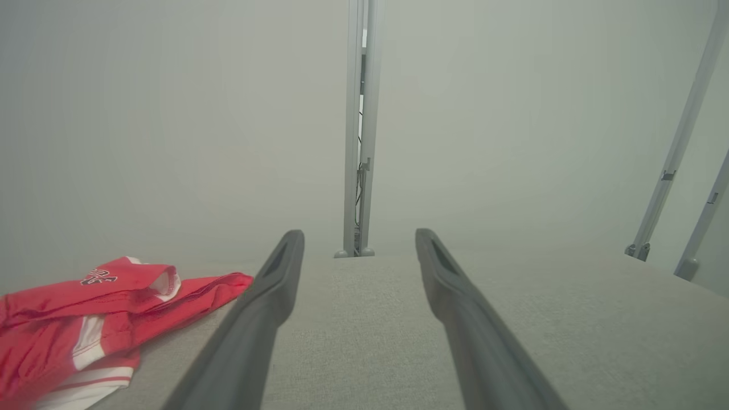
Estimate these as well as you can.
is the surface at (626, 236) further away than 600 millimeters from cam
yes

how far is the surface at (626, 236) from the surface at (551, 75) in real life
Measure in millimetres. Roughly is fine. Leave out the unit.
656

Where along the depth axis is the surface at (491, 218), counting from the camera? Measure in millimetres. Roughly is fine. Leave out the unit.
849

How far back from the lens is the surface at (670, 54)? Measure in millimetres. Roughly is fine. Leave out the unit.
745

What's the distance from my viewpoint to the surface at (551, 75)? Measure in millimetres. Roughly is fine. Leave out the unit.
724

